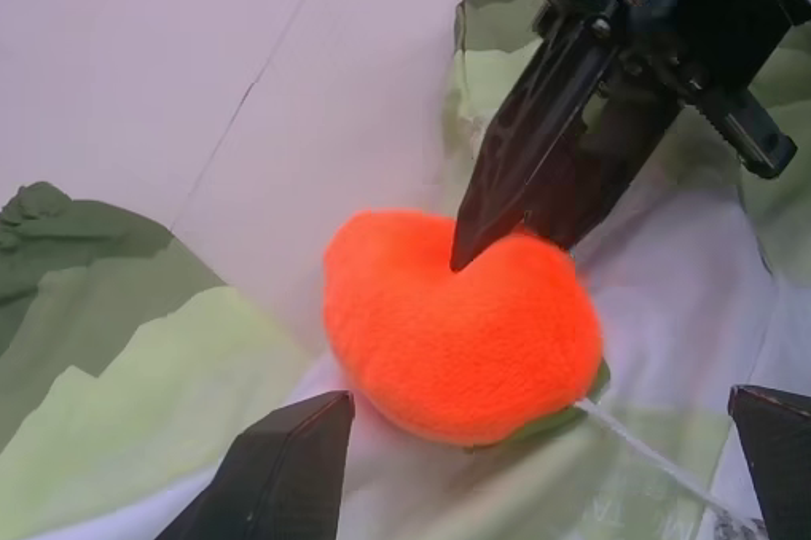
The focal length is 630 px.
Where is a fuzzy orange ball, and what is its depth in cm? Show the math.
Position in the image: (470, 354)
Edge pixels: (324, 305), (601, 361)
Apparent size = sqrt((601 - 324)^2 + (361 - 305)^2) = 283 px
Physical size ≈ 7.5 cm
Depth = focal length * physical size / apparent size = 630 * 7.5 / 283 = 16.7 cm
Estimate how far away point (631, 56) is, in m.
0.165
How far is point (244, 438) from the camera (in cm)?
8.0
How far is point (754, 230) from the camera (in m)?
0.204
